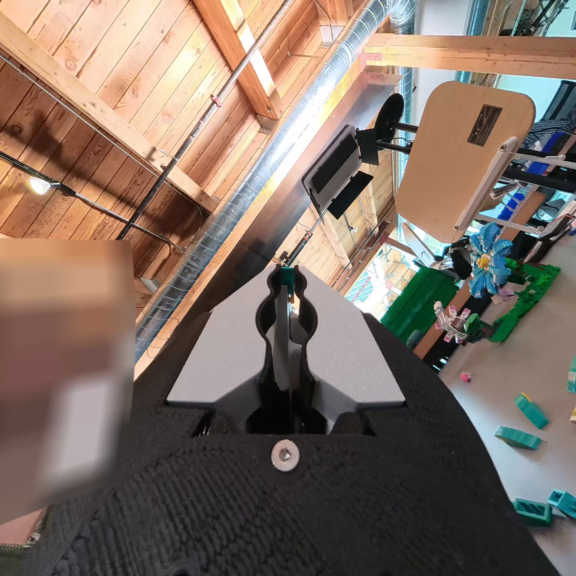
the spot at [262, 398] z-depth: 0.07 m
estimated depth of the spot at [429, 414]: 0.06 m
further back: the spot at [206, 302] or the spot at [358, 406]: the spot at [206, 302]
